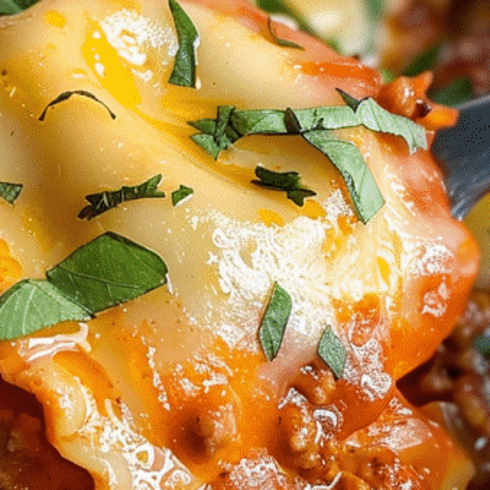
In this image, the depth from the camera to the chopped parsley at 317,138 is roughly 187 mm.
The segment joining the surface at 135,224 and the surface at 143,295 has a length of 7 mm.
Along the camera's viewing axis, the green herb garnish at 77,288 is 176 mm out.
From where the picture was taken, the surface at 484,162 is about 213 mm away.
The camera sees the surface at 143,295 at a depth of 177 mm.
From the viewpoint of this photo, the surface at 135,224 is 180 mm away.
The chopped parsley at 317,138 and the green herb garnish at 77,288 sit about 29 mm from each other.
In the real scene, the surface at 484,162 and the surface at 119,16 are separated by 47 mm, point to point.
